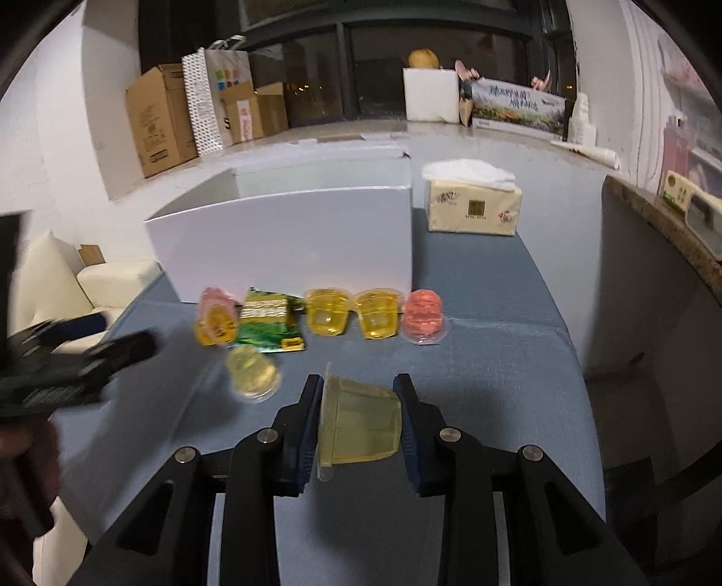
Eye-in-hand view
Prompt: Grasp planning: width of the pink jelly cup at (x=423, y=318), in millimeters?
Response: 37 millimeters

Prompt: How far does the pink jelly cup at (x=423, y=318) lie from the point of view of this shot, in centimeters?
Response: 22.2 centimeters

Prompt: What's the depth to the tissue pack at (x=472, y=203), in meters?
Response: 0.334 meters

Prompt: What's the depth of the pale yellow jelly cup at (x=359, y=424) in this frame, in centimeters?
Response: 9.6 centimeters

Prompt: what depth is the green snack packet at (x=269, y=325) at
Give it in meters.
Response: 0.240 meters

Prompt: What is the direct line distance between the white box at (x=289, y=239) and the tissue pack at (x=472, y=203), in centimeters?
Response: 25.7 centimeters

